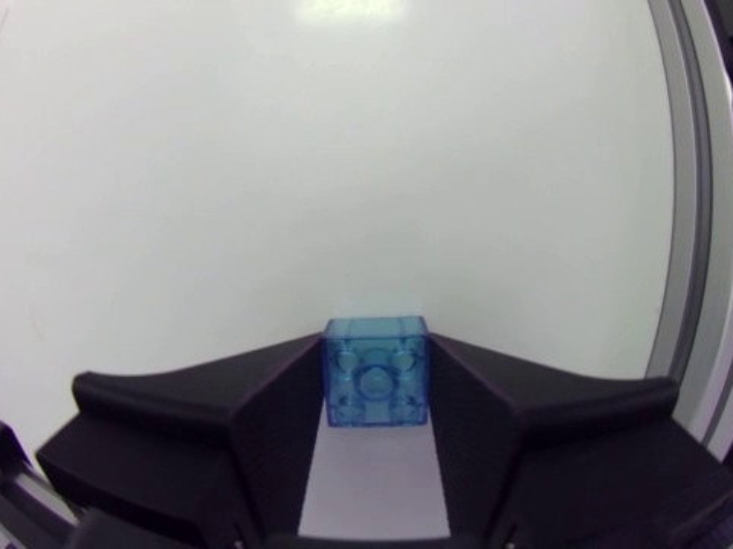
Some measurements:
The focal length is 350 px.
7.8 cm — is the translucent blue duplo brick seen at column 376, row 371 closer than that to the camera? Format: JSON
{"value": false}
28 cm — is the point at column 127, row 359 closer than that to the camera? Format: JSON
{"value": true}
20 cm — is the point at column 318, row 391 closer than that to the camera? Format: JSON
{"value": true}
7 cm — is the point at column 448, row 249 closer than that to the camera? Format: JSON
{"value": false}
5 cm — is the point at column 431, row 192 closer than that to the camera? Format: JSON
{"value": false}
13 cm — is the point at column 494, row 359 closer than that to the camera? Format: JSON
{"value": true}
